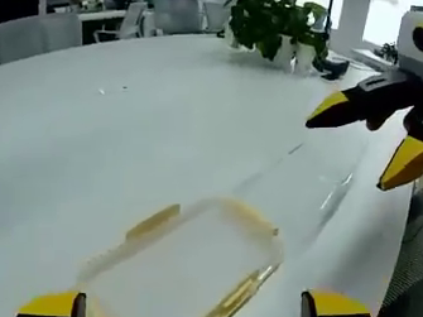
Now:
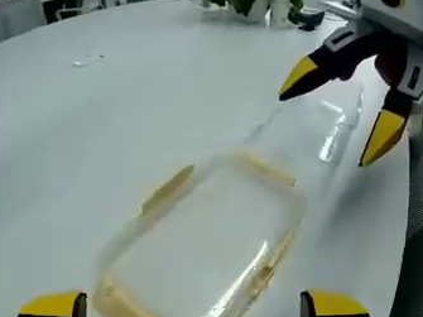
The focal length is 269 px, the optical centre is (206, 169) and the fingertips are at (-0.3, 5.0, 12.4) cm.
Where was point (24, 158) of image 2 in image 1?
[38, 171]
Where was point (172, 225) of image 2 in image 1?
[151, 255]
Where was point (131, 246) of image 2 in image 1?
[111, 269]
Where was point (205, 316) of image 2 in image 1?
out of view
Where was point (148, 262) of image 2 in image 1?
[123, 283]
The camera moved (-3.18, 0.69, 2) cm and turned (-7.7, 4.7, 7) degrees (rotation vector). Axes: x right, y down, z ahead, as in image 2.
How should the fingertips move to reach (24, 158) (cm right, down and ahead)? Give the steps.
Match in image 1: (38, 171)
Lens distortion: too large to triangulate
Depth ~ 26.0 cm
Right of the camera ~ -21.1 cm
Down from the camera ~ -1.3 cm
Offset = (right, down, depth) - fingertips = (-21.1, -1.3, 26.0) - (-0.3, 5.0, 12.4) = (-20.8, -6.3, 13.6) cm
Would the fingertips close on that exact spot? no
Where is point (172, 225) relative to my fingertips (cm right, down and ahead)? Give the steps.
Match in image 1: (151, 255)
Lens distortion: small
Corrected for the turn = (151, 255) rotated by (7.7, -4.7, -7) degrees = (139, 225)
Disparity in x = 139 - 172 = -33 px
Pixels from centre = 139 - 206 = -67 px
Depth = (focal length * move right - pixels from centre * move ahead) / disparity = (269 * (-3.18) - (-67) * 2) / (-33) = (-855.42 - (-134)) / (-33) = -721.42 / (-33) = 21.9 cm
Right of the camera = (x - centre x) * depth / focal length = (172 - 206) * 21.9 / 269 = -2.8 cm
Down from the camera = (y - centre y) * depth / focal length = (225 - 169) * 21.9 / 269 = 4.6 cm
Offset = (right, down, depth) - fingertips = (-2.8, 4.6, 21.9) - (-0.3, 5.0, 12.4) = (-2.5, -0.4, 9.5) cm
Would the fingertips close on that exact spot? no
